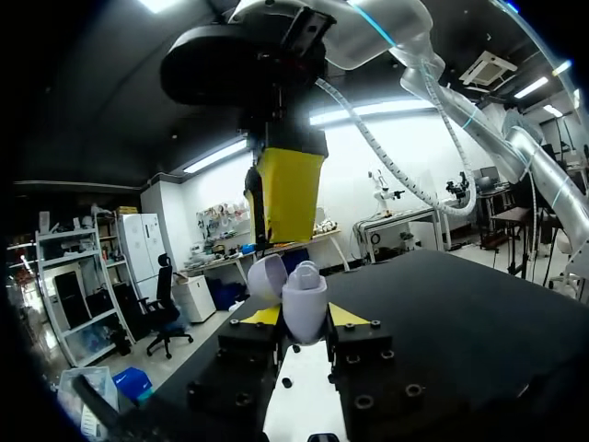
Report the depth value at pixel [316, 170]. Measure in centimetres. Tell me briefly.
Pixel [316, 170] appears at a camera distance of 7.8 centimetres.
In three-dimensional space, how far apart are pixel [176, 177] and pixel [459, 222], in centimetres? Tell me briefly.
A straight line from pixel [176, 177] to pixel [459, 222] would be 564.1 centimetres long.
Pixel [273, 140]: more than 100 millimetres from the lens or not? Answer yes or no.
No.
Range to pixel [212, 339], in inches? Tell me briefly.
Along the camera's viewing axis, pixel [212, 339] is 14.8 inches out.
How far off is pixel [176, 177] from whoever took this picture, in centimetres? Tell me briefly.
The camera is separated from pixel [176, 177] by 325.1 centimetres.
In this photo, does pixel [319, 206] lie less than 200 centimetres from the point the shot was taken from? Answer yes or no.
No.
